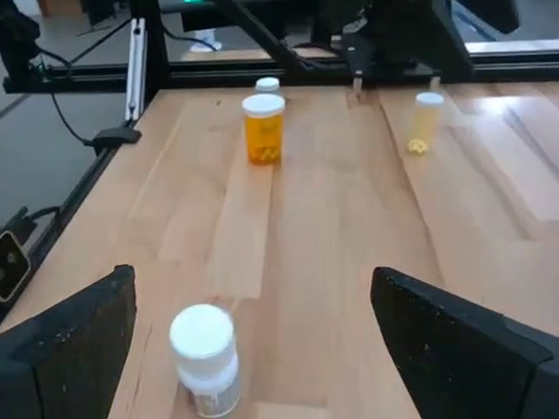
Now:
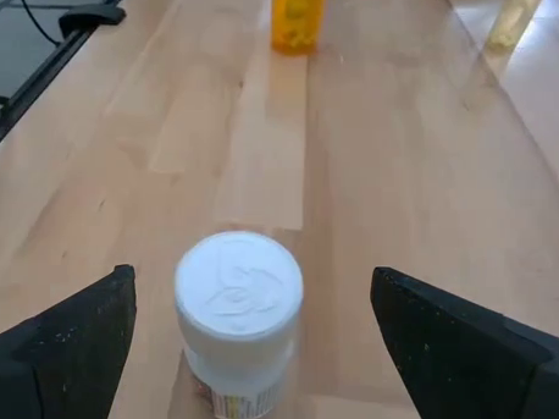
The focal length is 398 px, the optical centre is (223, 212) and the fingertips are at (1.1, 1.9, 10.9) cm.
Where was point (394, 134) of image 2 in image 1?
[330, 227]
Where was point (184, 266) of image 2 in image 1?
[175, 324]
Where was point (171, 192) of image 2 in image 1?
[174, 273]
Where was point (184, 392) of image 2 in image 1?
[181, 402]
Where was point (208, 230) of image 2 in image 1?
[198, 300]
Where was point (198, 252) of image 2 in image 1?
[181, 315]
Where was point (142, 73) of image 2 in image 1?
[154, 183]
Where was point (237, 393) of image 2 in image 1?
[205, 393]
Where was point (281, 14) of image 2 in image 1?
[255, 132]
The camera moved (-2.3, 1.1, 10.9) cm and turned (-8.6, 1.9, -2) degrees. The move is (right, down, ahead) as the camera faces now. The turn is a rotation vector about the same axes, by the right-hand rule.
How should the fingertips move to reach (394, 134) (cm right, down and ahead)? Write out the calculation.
Match in image 1: (330, 227)
Lens distortion: small
Corrected for the turn = (330, 227) rotated by (8.6, -1.9, 2) degrees = (317, 171)
Shift in x = 317 - 394 = -77 px
Pixels from centre = 317 - 223 = 94 px
Depth = (focal length * move right - pixels from centre * move ahead) / shift = (398 * (-2.3) - 94 * 10.9) / (-77) = (-915.4 - 1024.6) / (-77) = -1940 / (-77) = 25.2 cm
Right of the camera = (x - centre x) * depth / focal length = (394 - 223) * 25.2 / 398 = 10.8 cm
Down from the camera = (y - centre y) * depth / focal length = (134 - 212) * 25.2 / 398 = -4.9 cm
From the fingertips = (right, down, depth) - fingertips = (10.8, -4.9, 25.2) - (1.1, 1.9, 10.9) = (9.7, -6.8, 14.3) cm
Between the fingers? no
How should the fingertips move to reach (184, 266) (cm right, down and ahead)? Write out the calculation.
Match in image 1: (175, 324)
Lens distortion: small
Corrected for the turn = (175, 324) rotated by (8.6, -1.9, 2) degrees = (160, 260)
Shift in x = 160 - 184 = -24 px
Pixels from centre = 160 - 223 = -63 px
Depth = (focal length * move right - pixels from centre * move ahead) / shift = (398 * (-2.3) - (-63) * 10.9) / (-24) = (-915.4 - (-686.7)) / (-24) = -228.7 / (-24) = 9.5 cm
Right of the camera = (x - centre x) * depth / focal length = (184 - 223) * 9.5 / 398 = -0.9 cm
Down from the camera = (y - centre y) * depth / focal length = (266 - 212) * 9.5 / 398 = 1.3 cm
From the fingertips = (right, down, depth) - fingertips = (-0.9, 1.3, 9.5) - (1.1, 1.9, 10.9) = (-2.0, -0.6, -1.4) cm
Between the fingers? maybe
